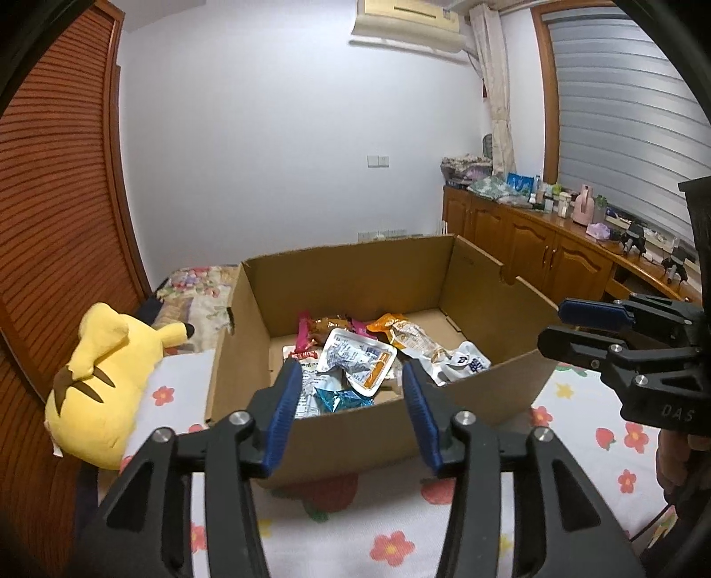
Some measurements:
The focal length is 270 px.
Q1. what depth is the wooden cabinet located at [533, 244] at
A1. That's 130.4 centimetres.

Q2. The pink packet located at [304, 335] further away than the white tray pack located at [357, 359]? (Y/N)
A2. Y

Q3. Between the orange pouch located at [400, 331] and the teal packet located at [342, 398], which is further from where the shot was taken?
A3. I'd go with the orange pouch.

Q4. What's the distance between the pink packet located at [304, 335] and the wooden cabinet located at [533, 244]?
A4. About 149.1 centimetres, straight-line.

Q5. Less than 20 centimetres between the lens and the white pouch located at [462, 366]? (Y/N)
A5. N

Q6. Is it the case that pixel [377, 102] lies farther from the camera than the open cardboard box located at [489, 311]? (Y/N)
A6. Y

